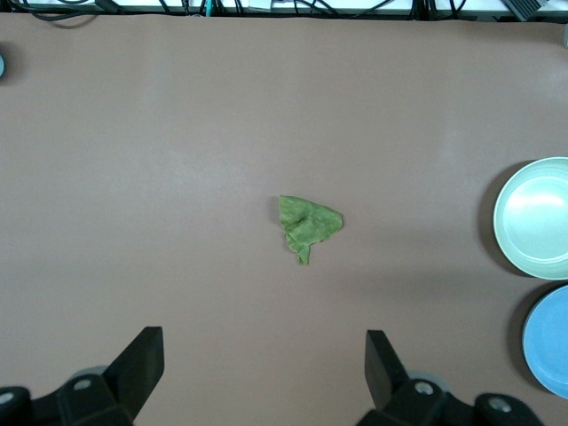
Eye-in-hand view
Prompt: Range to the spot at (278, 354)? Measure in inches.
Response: 23.5

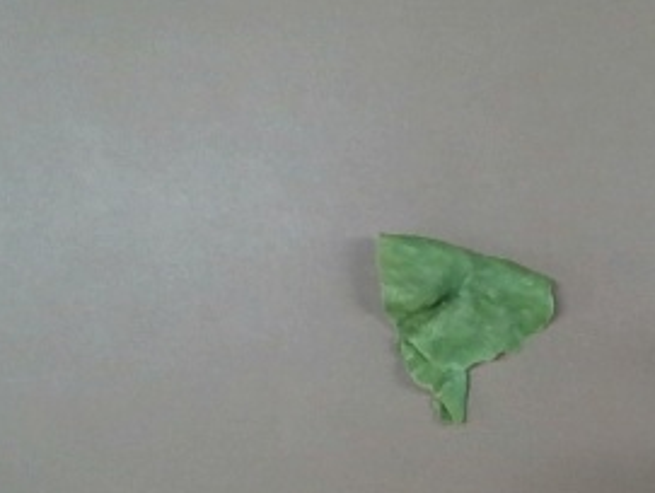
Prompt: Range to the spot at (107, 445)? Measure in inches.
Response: 23.7

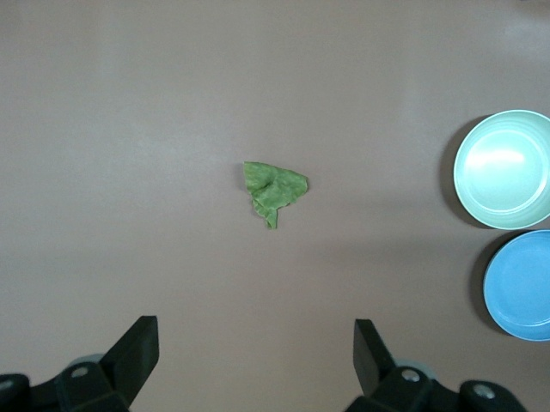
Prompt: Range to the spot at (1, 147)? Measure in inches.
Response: 22.6

